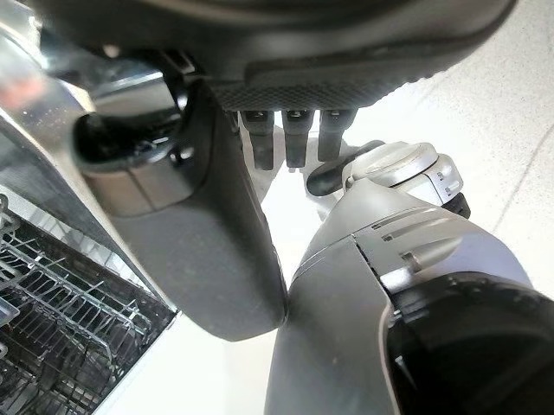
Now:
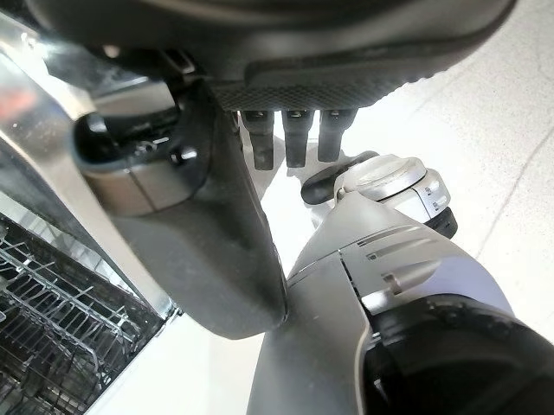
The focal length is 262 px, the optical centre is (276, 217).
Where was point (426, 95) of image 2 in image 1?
[433, 81]
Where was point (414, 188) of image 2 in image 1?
[426, 173]
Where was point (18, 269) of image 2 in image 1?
[30, 265]
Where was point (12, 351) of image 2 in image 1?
[27, 346]
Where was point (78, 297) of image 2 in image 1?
[89, 292]
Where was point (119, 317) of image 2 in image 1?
[130, 311]
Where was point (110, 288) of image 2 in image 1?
[120, 282]
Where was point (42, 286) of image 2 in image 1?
[54, 282]
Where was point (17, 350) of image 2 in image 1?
[32, 345]
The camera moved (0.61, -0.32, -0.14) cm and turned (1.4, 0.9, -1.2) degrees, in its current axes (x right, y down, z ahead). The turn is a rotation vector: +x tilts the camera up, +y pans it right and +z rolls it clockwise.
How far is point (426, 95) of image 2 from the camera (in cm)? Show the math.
Match in image 1: (433, 81)
Lens distortion: small
Corrected for the turn = (433, 81) rotated by (-1.4, -0.9, 1.2) degrees = (428, 93)
Disparity in x = 428 - 426 = 2 px, too small to triangulate
Estimated depth ≈ 61.9 cm
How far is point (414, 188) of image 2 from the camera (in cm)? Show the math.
Match in image 1: (426, 173)
Lens distortion: small
Corrected for the turn = (426, 173) rotated by (-1.4, -0.9, 1.2) degrees = (421, 183)
Disparity in x = 421 - 414 = 7 px, too small to triangulate
Estimated depth ≈ 24.5 cm
